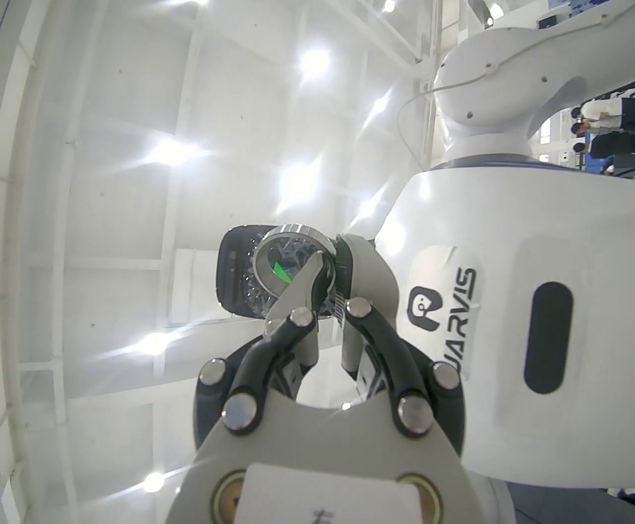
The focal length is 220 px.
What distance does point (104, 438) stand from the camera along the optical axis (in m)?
2.221

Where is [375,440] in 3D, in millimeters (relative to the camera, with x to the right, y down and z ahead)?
(9, 47, 53)

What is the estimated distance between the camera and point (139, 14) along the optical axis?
2031 mm

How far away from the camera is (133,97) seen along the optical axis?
210.2cm

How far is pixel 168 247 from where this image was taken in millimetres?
2393

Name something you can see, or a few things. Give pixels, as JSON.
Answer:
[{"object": "steel bearing ring", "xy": [292, 230]}, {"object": "white label", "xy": [325, 496]}]

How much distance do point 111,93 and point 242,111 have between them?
1.122m

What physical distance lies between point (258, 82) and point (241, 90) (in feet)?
0.743

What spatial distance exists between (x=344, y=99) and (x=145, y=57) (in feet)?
7.434

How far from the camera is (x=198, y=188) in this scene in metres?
2.480

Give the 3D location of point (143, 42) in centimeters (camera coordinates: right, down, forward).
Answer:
(-182.3, -191.4, 208.2)

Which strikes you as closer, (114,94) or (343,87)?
(114,94)

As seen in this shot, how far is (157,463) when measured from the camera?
2.475 metres

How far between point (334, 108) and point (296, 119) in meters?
0.632

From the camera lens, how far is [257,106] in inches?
104.90

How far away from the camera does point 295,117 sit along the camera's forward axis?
2.914 meters

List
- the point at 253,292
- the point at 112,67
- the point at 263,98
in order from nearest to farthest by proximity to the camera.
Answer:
the point at 253,292 → the point at 112,67 → the point at 263,98

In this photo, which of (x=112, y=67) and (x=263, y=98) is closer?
(x=112, y=67)
